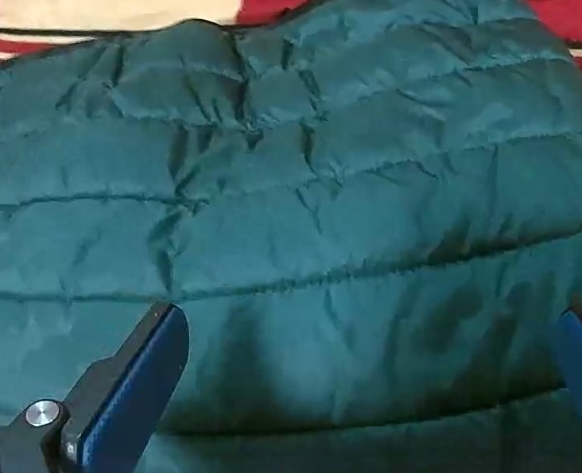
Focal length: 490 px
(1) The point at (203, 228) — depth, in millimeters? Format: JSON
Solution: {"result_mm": 173}
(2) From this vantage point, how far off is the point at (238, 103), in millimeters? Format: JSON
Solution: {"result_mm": 218}
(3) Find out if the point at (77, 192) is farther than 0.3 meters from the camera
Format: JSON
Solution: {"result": false}
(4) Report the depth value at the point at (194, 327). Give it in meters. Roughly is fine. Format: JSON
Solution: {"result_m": 0.16}
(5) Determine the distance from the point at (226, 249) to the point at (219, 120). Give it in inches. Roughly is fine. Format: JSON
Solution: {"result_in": 3}
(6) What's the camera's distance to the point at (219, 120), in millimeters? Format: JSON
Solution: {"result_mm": 208}
